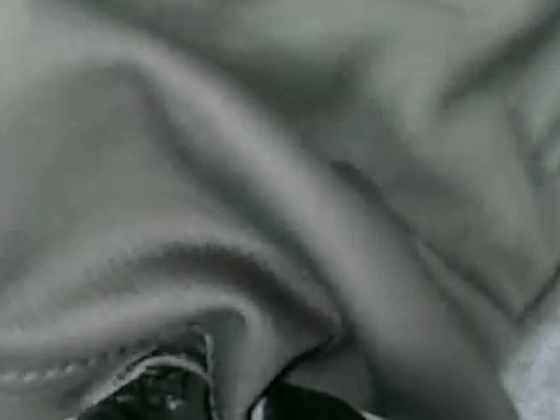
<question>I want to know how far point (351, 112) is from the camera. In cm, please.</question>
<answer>11.9 centimeters</answer>
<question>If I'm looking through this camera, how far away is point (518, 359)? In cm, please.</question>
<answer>13.5 centimeters</answer>
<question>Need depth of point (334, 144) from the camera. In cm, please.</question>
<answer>12.1 centimeters</answer>
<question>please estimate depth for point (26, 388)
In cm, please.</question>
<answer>12.7 centimeters</answer>
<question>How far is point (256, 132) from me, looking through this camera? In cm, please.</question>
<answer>11.7 centimeters</answer>
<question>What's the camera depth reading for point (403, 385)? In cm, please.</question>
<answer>12.6 centimeters</answer>
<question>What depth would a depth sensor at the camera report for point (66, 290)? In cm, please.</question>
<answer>12.4 centimeters</answer>
